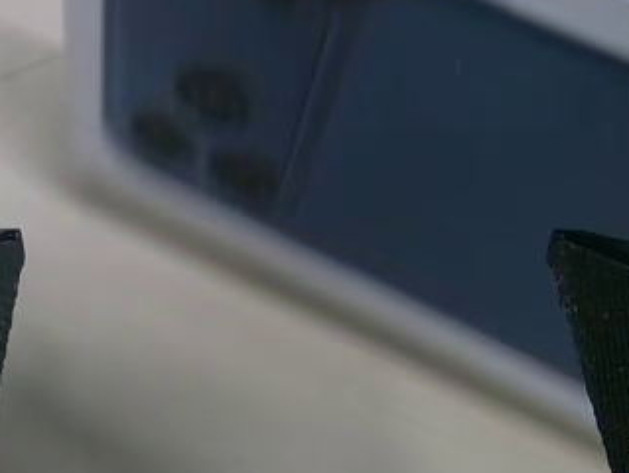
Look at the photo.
What depth would a depth sensor at the camera report for pixel [318, 330]?
1) 138 millimeters 2) 213 millimeters 3) 89 millimeters
-> 2
What's farther from the viewpoint: pixel [555, 48] or pixel [91, 0]?
1) pixel [555, 48] 2) pixel [91, 0]
-> 2
Pixel [259, 203] is how far from the camera?
1) 696 millimeters 2) 100 millimeters 3) 192 millimeters 4) 365 millimeters
-> 3
Please estimate how far pixel [91, 0] lies from pixel [279, 152].
1) 29 millimeters 2) 55 millimeters
-> 2
If you measured from the camera, would pixel [438, 387] or pixel [279, 152] be closer?
1) pixel [279, 152] 2) pixel [438, 387]
-> 1
Can you tell how far pixel [614, 406] is from the camera?
1) 94 millimeters 2) 66 millimeters 3) 134 millimeters 4) 192 millimeters
-> 1
